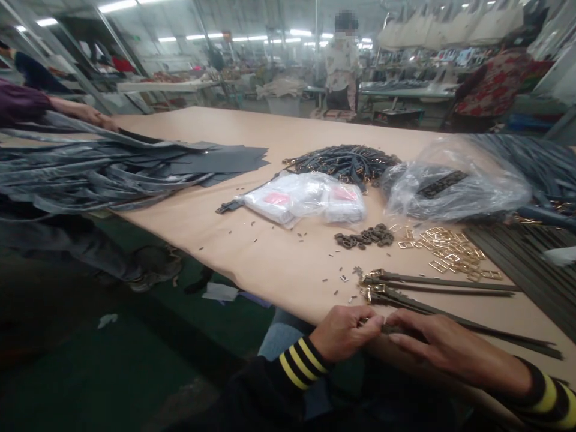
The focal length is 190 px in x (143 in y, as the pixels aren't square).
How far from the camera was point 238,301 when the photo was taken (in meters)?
1.031

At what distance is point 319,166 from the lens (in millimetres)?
588

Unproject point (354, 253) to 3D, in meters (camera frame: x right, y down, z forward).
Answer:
(0.140, 0.103, 0.383)

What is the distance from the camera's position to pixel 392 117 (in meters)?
1.861

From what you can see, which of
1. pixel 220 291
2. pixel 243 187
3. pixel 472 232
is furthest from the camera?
pixel 220 291

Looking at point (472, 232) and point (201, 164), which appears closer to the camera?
point (472, 232)

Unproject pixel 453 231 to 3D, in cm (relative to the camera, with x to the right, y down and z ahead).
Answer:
(38.1, 4.7, 39.5)

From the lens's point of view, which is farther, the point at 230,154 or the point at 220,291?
the point at 220,291

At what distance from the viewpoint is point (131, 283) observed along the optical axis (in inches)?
45.40

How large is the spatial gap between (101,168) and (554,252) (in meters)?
1.109

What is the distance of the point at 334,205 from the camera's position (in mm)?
445

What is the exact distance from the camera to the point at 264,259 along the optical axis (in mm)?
398

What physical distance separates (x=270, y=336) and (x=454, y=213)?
49.3 cm

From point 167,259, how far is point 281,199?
1277 mm

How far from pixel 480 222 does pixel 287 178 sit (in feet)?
1.653

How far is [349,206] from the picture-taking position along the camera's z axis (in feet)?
1.433

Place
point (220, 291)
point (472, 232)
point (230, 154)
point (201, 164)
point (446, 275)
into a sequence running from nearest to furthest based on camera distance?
point (446, 275) → point (472, 232) → point (201, 164) → point (230, 154) → point (220, 291)

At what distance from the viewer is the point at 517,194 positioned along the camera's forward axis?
30.7 cm

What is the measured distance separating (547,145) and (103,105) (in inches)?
216.06

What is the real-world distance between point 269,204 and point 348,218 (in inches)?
7.75

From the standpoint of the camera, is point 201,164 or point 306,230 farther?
point 201,164

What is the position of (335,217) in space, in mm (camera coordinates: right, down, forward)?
(114, 3, 437)

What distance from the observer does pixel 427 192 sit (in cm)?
47.1
